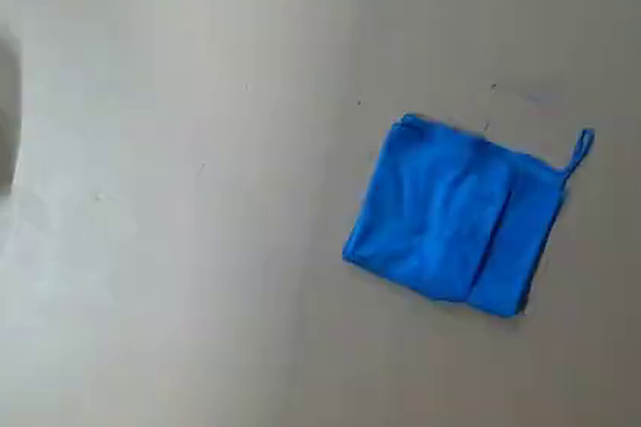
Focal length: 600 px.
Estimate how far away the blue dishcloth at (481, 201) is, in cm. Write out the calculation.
Real span ~ 17.0 cm
Edge pixels: (377, 160), (549, 229)
Span in pixels = sqrt((549 - 377)**2 + (229 - 160)**2) = 185 px
Depth = focal length * real span / span in pixels = 600 * 17.0 / 185 = 55.1 cm
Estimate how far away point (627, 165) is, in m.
0.543
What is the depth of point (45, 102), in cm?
55.2
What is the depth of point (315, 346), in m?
0.581
